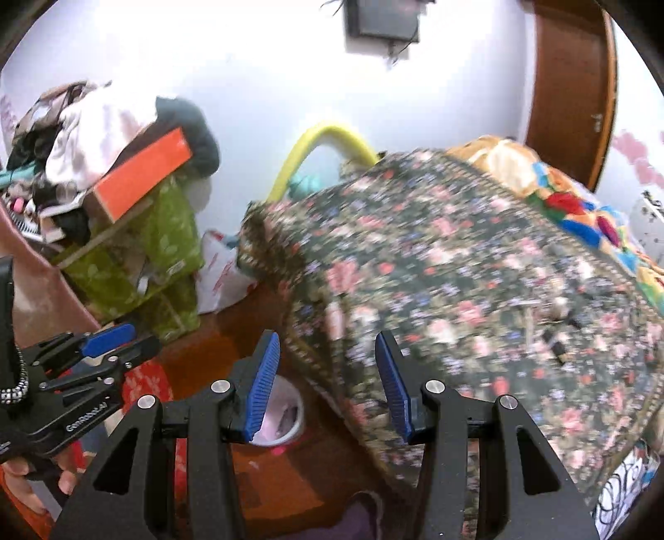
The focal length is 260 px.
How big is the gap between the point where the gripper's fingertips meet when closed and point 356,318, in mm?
245

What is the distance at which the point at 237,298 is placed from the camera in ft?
3.247

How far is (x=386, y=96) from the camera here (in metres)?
1.070

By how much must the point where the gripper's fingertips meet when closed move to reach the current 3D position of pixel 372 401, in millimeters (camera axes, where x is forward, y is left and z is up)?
(202, -67, -145)

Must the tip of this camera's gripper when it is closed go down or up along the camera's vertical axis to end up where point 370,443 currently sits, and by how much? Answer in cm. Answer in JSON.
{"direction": "down", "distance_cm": 22.3}

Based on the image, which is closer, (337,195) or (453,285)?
(453,285)

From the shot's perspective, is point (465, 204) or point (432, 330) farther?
point (465, 204)

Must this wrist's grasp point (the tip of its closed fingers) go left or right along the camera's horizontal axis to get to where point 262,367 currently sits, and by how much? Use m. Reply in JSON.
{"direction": "left", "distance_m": 0.025}

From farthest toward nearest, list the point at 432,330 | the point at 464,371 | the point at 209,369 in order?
the point at 209,369 > the point at 432,330 > the point at 464,371

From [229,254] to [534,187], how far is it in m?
1.042

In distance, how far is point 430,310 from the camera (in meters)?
0.366

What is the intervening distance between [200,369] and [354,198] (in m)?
0.766

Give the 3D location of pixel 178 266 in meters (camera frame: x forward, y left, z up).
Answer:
(0.631, 0.408, 0.023)

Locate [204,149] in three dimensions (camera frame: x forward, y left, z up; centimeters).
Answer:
(72.7, 40.7, 42.6)

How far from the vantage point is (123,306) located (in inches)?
23.14

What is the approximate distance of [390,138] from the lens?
1.265 m

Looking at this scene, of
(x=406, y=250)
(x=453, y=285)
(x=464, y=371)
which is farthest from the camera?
(x=406, y=250)

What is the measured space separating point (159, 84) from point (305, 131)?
0.679m

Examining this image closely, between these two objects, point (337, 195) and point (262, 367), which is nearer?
point (262, 367)

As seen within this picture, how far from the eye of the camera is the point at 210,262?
0.899 meters

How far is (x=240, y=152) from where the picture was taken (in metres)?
0.952

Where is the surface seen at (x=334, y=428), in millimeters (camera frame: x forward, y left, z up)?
(647, -28, -448)

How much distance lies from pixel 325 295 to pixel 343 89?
105.7 centimetres

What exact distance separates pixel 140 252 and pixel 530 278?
0.930m

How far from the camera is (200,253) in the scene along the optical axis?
67.9cm

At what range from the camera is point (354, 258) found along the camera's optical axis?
0.415 m

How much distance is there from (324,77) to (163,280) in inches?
40.60
